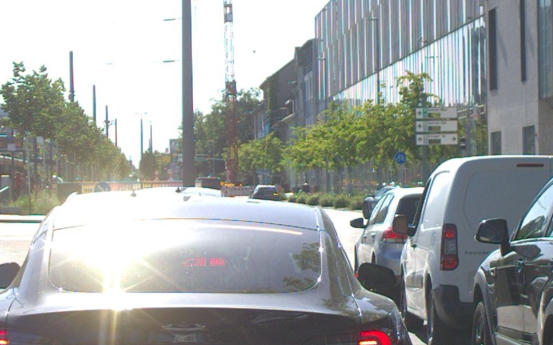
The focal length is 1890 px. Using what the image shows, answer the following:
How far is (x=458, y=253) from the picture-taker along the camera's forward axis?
16.7m

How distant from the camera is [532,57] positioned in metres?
80.2

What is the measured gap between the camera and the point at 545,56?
7749cm

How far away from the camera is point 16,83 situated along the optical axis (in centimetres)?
7569

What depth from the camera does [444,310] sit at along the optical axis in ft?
57.7

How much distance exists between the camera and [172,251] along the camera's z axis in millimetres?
7828

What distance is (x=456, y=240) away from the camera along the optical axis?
1667 centimetres
